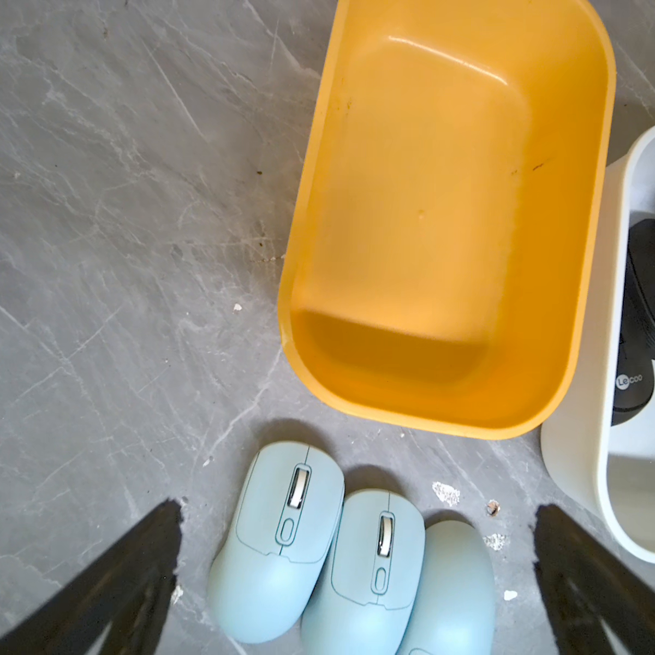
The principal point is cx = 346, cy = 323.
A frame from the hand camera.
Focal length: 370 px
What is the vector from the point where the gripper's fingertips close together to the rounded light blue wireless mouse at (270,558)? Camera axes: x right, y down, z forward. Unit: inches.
(-1.7, 2.6, 3.8)

